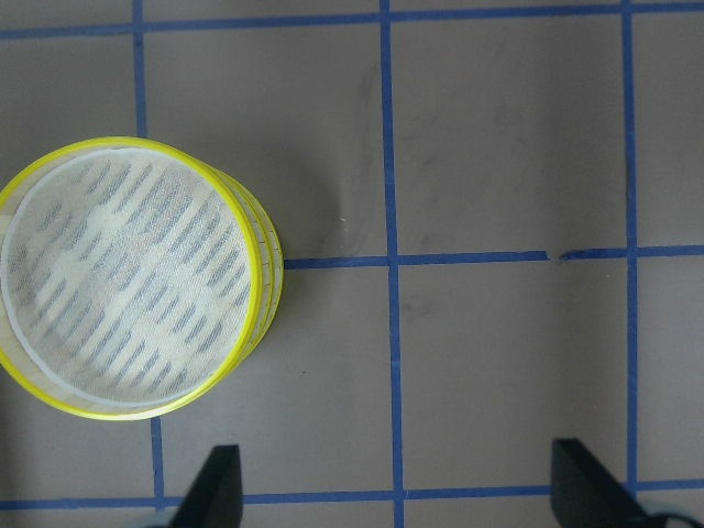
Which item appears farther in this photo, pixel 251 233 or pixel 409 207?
pixel 409 207

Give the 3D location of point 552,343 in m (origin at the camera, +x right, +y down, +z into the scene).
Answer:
(0.194, 0.083, 0.509)

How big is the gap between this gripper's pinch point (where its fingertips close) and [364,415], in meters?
0.367

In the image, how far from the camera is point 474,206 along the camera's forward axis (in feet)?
1.647

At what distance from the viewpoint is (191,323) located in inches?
16.65

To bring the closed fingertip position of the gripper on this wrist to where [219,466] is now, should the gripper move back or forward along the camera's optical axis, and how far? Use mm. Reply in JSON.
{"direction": "back", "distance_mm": 30}

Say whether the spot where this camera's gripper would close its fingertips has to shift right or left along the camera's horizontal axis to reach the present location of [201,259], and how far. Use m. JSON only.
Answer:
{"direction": "left", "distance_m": 0.140}

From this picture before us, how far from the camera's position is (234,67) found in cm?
49.6

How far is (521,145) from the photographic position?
0.499 metres

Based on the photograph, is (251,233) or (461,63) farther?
(461,63)

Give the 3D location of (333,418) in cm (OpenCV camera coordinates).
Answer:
(-2.5, 16.0, 51.4)

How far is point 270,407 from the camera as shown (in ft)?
1.686

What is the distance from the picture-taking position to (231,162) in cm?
50.0

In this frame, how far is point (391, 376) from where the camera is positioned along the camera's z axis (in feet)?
1.678

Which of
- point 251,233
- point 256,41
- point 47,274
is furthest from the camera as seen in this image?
point 256,41

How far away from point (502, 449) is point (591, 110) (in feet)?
1.145

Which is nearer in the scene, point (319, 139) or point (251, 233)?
point (251, 233)

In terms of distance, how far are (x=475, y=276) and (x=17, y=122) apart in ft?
1.574

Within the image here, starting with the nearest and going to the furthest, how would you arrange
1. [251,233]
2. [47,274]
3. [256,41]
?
[251,233] → [47,274] → [256,41]

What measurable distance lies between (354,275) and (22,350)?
29.1 centimetres

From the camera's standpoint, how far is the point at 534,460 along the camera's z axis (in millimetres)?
516

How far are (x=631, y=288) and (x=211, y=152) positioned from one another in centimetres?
43.8

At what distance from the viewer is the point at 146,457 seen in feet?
1.699

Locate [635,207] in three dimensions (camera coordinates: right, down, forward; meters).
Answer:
(0.273, -0.053, 0.501)

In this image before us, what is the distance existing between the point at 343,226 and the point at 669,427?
1.273 feet

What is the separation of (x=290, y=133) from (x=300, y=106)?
0.028 metres

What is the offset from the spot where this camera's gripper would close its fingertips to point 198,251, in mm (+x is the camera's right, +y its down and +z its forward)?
(-143, -68, 260)
